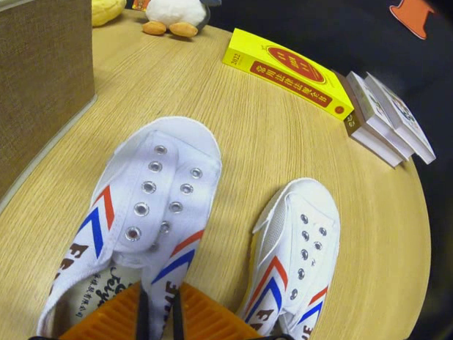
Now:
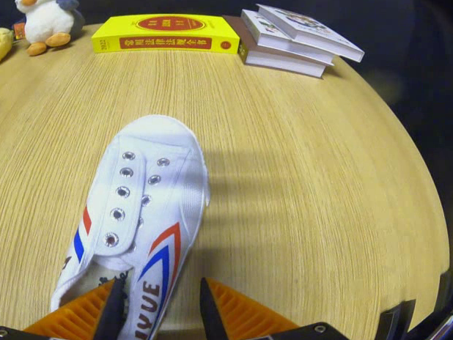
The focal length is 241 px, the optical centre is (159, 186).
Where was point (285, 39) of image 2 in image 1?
[388, 126]
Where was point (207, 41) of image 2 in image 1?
[327, 100]
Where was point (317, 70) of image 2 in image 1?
[395, 161]
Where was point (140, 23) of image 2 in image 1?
[269, 51]
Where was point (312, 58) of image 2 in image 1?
[397, 150]
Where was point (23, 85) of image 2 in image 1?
[141, 65]
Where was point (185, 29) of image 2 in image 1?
[310, 78]
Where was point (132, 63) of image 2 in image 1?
[262, 94]
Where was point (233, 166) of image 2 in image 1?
hidden
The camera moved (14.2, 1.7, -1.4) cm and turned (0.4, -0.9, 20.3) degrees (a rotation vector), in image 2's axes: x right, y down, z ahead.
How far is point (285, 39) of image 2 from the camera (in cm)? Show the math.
In image 1: (388, 126)
Lens distortion: too large to triangulate
Estimated depth ≈ 26.5 cm
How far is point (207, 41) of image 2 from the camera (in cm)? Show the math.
In image 1: (327, 100)
Lens distortion: too large to triangulate
Estimated depth ≈ 33.4 cm
